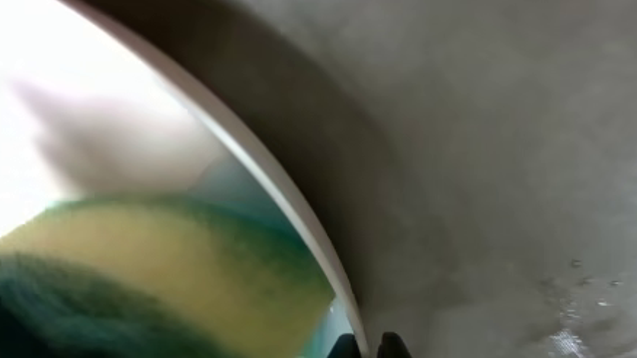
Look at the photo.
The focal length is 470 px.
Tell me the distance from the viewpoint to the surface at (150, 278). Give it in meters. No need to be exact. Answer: Approximately 0.09 meters.
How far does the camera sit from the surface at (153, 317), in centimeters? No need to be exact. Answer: Its depth is about 9 centimeters.
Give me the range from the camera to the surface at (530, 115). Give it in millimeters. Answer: Its depth is about 79 millimeters.
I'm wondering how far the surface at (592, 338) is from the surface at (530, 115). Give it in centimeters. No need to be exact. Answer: 5 centimeters or so.
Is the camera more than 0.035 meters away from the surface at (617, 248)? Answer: yes
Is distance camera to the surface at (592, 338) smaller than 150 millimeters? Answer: yes
